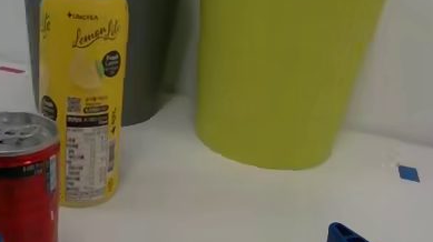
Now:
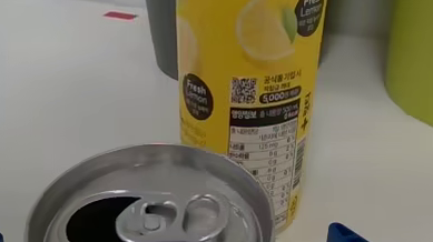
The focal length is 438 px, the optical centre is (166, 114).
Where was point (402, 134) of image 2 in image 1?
[196, 156]
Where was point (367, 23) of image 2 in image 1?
[196, 88]
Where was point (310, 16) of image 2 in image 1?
[111, 66]
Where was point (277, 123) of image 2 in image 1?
[94, 126]
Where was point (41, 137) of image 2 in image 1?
out of view
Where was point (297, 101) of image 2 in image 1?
[106, 114]
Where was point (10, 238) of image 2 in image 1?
out of view
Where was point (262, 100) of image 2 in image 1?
[84, 111]
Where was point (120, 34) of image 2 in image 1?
[8, 83]
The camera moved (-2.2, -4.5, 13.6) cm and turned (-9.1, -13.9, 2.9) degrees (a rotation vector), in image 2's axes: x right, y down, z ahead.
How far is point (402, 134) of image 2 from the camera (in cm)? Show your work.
Same point in image 1: (196, 156)
Lens distortion: small
With the camera's turn undone = (196, 156) rotated by (9.1, 13.9, -2.9) degrees = (307, 82)
Disparity in x = 307 - 402 = -95 px
Pixels from centre = 307 - 166 = 141 px
Depth = (focal length * move right - pixels from centre * move ahead) / disparity = (438 * (-2.2) - 141 * 13.6) / (-95) = (-963.6 - 1917.6) / (-95) = -2881.2 / (-95) = 30.3 cm
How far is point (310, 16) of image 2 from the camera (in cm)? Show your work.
Same point in image 1: (111, 66)
Lens distortion: small
With the camera's turn undone = (111, 66) rotated by (9.1, 13.9, -2.9) degrees = (214, -6)
Disparity in x = 214 - 310 = -96 px
Pixels from centre = 214 - 166 = 48 px
Depth = (focal length * move right - pixels from centre * move ahead) / disparity = (438 * (-2.2) - 48 * 13.6) / (-96) = (-963.6 - 652.8) / (-96) = -1616.4 / (-96) = 16.8 cm
